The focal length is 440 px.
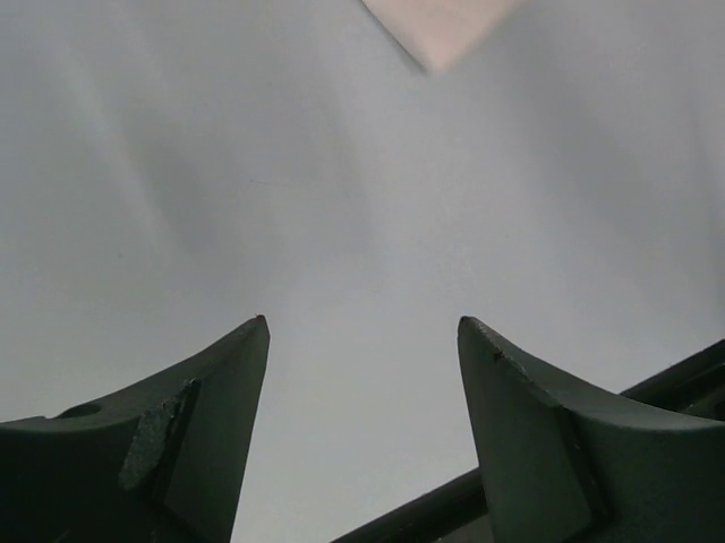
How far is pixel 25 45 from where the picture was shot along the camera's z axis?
0.22 metres

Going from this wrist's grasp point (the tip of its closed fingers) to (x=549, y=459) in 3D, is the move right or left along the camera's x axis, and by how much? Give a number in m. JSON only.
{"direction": "right", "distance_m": 0.034}

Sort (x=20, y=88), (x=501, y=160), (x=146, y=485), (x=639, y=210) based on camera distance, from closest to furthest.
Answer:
(x=146, y=485) → (x=20, y=88) → (x=501, y=160) → (x=639, y=210)

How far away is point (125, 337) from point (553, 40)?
12.40 inches

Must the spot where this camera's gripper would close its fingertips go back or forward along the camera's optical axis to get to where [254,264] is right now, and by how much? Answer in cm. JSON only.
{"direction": "forward", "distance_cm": 11.4}

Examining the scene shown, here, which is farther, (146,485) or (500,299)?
(500,299)

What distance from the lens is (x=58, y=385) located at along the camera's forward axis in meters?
0.26

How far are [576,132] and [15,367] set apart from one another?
0.37 meters

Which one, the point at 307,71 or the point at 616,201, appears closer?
the point at 307,71

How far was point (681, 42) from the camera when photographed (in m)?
0.29

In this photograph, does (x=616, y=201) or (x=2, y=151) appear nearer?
(x=2, y=151)

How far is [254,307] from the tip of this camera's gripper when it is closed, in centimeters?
13.7

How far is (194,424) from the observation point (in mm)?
87

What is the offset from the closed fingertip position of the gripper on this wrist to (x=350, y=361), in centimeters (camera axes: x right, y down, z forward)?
(-0.9, 3.9, 14.1)

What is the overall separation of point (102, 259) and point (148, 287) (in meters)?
0.03

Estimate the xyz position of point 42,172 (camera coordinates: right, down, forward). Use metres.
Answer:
(-0.170, -0.054, 0.230)

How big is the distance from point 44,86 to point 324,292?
18.2 centimetres

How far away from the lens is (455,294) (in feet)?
0.97

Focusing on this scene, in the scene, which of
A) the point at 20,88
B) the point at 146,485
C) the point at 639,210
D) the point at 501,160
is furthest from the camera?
the point at 639,210

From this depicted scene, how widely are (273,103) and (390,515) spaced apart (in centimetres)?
29.4

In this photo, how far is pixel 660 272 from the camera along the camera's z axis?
32.7 cm

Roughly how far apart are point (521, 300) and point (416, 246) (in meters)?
0.09

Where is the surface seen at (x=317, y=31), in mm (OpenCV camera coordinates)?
(-27, -134, 242)

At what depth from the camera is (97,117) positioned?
0.753 ft

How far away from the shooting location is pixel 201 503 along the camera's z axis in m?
0.09

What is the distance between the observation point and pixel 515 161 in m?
0.28

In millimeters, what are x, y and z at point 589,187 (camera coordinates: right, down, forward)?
(152, -60, 299)
